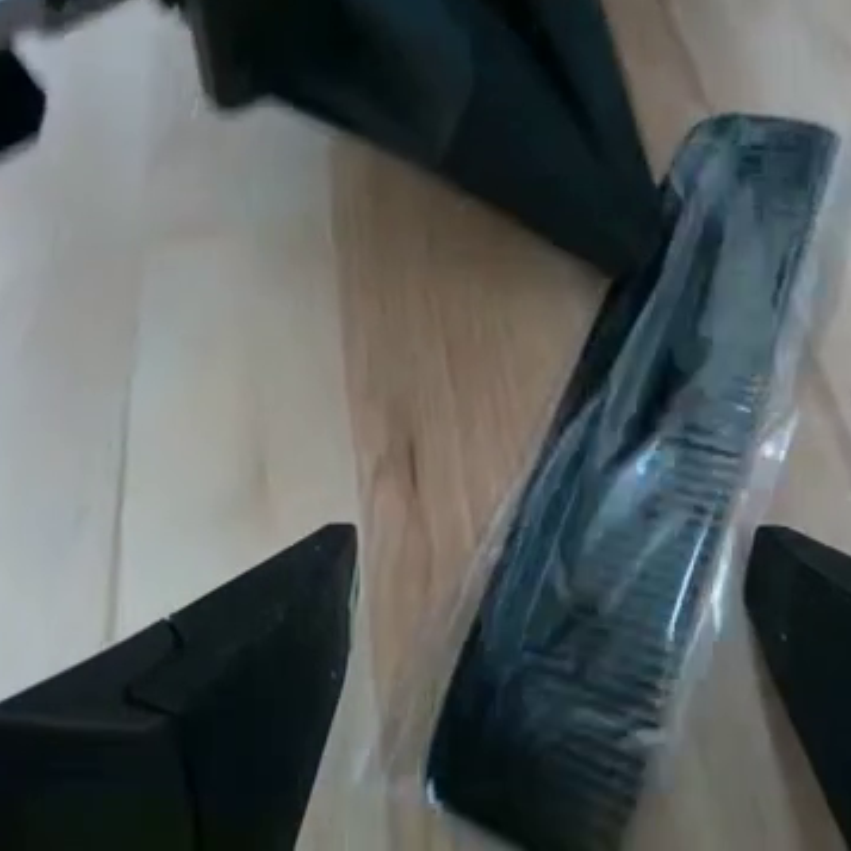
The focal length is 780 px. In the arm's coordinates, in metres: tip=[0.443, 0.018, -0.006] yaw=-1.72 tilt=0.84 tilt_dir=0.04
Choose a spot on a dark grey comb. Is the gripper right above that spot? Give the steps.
Dark grey comb: pixel (640, 506)
Going straight down, the gripper lands at: (566, 572)
Offset right in the picture ≈ 0.012 m
Offset up in the picture ≈ 0.010 m
Picture right, in the arm's axes = (cos(yaw), sin(yaw)) = (cos(-1.72), sin(-1.72)) = (-0.149, -0.989)
Picture up, in the arm's axes = (-sin(yaw), cos(yaw)) = (0.989, -0.149)
Move = offset right × picture right + offset up × picture up = 0.012 × (-0.149, -0.989) + 0.010 × (0.989, -0.149) = (0.008, -0.013) m
Target = tip + move = (0.443, 0.018) + (0.008, -0.013) = (0.451, 0.005) m
Distance to move = √(0.008² + (-0.013)²) = 0.015 m
Lined up (within 0.02 m)? 0.015 < 0.02, so yes
